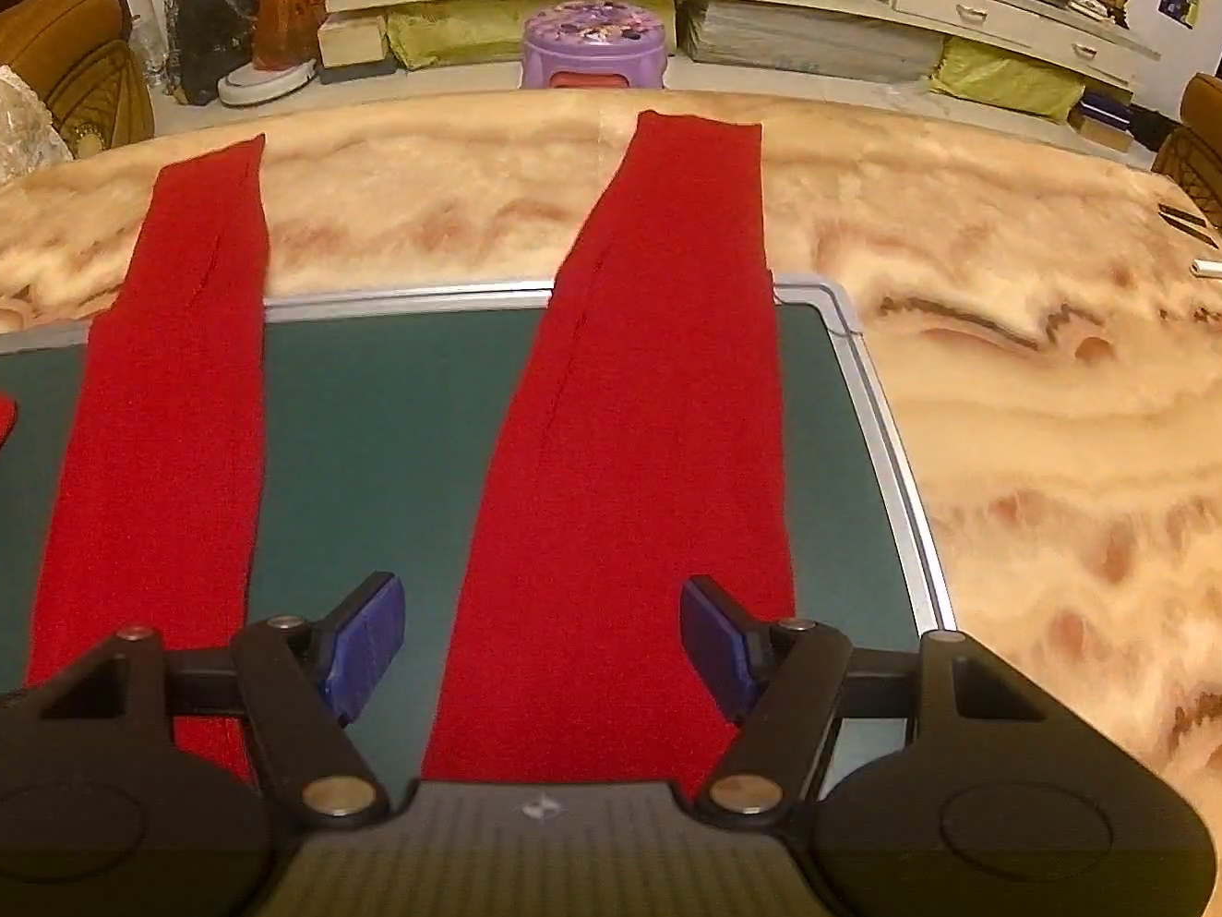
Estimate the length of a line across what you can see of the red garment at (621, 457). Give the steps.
Real span ≈ 13.1 cm
Edge pixels: (501, 431), (782, 493)
Span in the image = √((782 − 501)² + (493 − 431)²) = 288 px
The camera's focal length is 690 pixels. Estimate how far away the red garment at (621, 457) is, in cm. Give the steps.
Distance = focal length × real span ÷ span in the image = 690 × 13.1 ÷ 288 = 31.4 cm
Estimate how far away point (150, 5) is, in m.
1.681
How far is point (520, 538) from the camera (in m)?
0.283
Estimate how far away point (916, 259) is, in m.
0.408
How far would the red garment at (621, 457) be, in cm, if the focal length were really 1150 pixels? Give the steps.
Distance = focal length × real span ÷ span in the image = 1150 × 13.1 ÷ 288 = 52.3 cm
